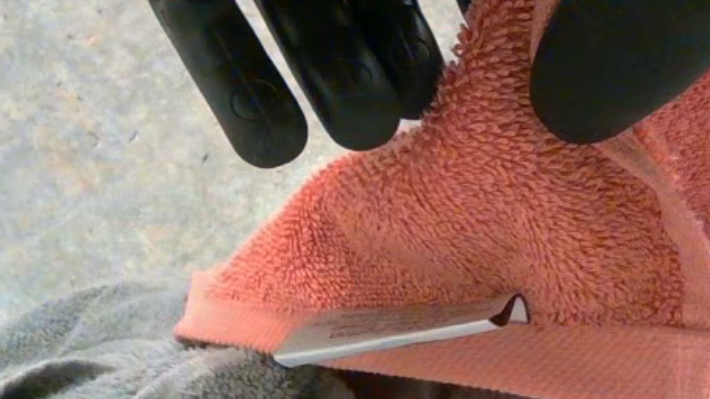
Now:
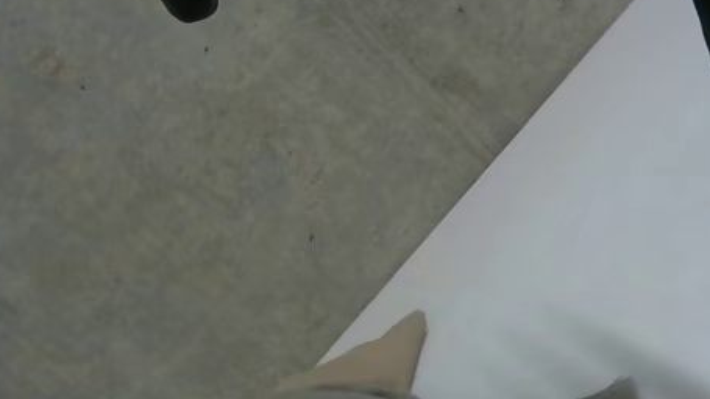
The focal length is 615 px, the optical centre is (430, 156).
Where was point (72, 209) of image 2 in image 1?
out of view
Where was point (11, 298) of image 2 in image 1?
out of view
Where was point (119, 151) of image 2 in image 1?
out of view
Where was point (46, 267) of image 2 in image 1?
out of view
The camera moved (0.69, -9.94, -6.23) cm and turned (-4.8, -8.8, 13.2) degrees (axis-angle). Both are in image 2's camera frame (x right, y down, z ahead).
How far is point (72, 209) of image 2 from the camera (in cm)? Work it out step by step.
Same point in image 1: out of view, so can't triangulate
Depth ≈ 60.7 cm
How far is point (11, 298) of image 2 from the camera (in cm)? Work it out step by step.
Same point in image 1: out of view, so can't triangulate
Depth ≈ 59.6 cm
